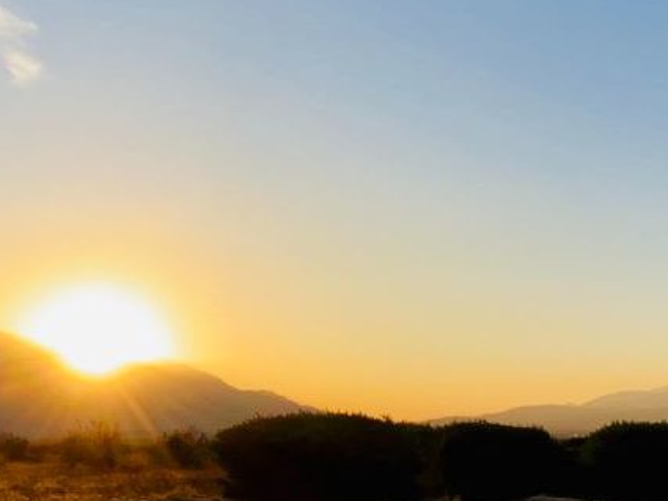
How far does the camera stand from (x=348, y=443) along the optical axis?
26416 millimetres

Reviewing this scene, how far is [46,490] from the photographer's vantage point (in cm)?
2841

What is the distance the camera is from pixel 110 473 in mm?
35075

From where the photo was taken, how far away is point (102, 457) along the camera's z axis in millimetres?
38573

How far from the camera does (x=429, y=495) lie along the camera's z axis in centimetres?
3229

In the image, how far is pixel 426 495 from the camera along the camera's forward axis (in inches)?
1229
